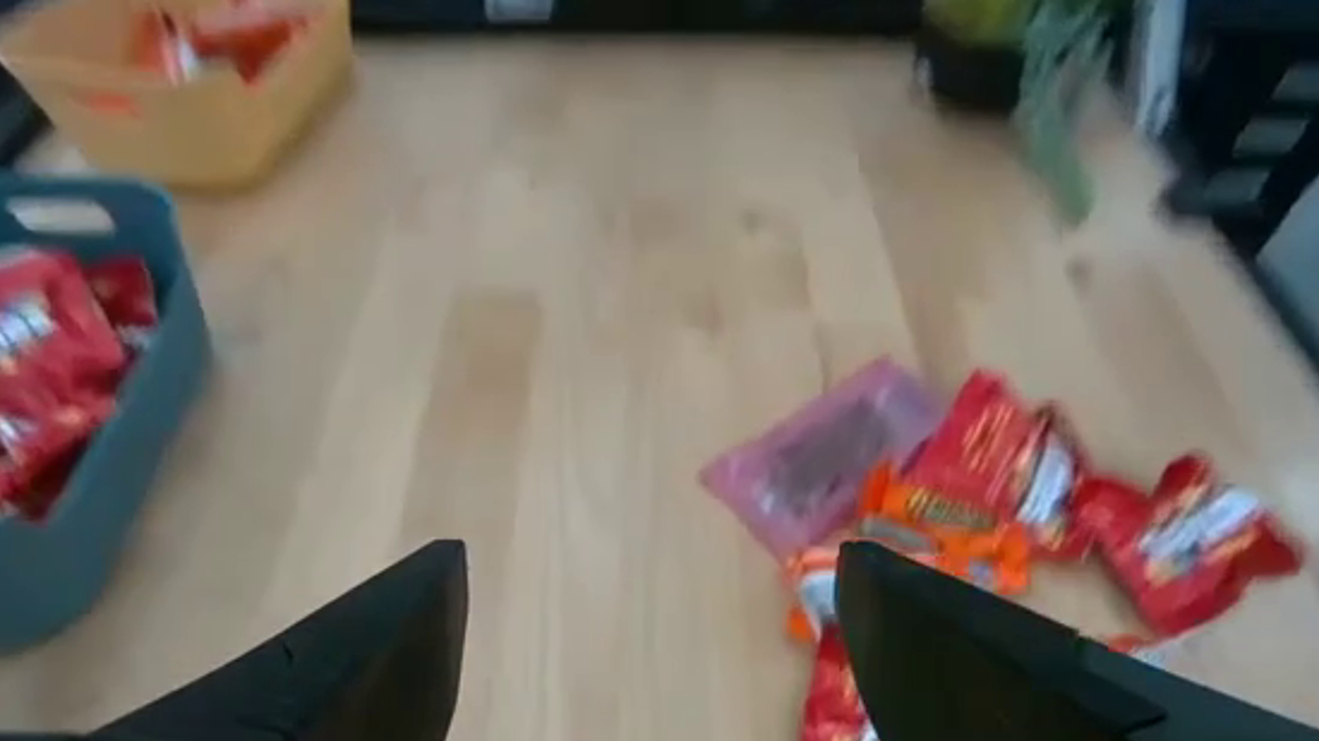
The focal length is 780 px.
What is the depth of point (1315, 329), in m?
0.38
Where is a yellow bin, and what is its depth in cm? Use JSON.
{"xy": [197, 133], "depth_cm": 43.0}
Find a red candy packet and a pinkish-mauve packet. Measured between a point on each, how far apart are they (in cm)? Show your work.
Red candy packet: pixel (1195, 540), depth ≈ 29.4 cm
Pinkish-mauve packet: pixel (790, 476), depth ≈ 33.5 cm
Gap across the image ≈ 14.7 cm
Depth gap = 33.5 - 29.4 = 4.1 cm
Distance = sqrt(gap across the image^2 + depth gap^2) = sqrt(14.7^2 + 4.1^2) = 15.3 cm
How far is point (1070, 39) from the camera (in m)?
0.46
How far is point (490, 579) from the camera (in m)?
0.31
